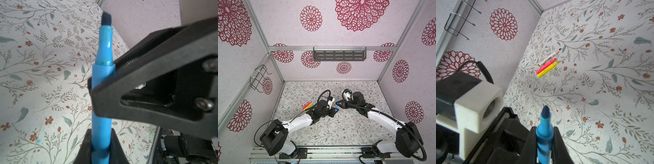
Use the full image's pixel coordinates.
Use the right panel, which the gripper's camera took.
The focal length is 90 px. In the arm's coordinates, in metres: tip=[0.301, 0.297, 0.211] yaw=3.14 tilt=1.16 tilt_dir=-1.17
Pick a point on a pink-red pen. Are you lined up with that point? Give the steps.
Pink-red pen: at (545, 66)
Where the gripper would land if it went straight down: (598, 134)
Gap right in the image ~ -0.141 m
Gap up in the image ~ 0.257 m
Image right, in the arm's axes = (cos(yaw), sin(yaw)) = (cos(3.14), sin(3.14)) = (-1.000, 0.002)
Image up, in the arm's axes = (-sin(yaw), cos(yaw)) = (-0.002, -1.000)
Move = gap right * image right + gap up * image up = -0.141 * (-1.000, 0.002) + 0.257 * (-0.002, -1.000) = (0.140, -0.257) m
Goal = tip + move = (0.301, 0.297) + (0.140, -0.257) = (0.441, 0.040) m
Length of the move = sqrt(0.140**2 + (-0.257)**2) = 0.293 m
Lined up (within 0.02 m)? 0.293 >= 0.02, so no
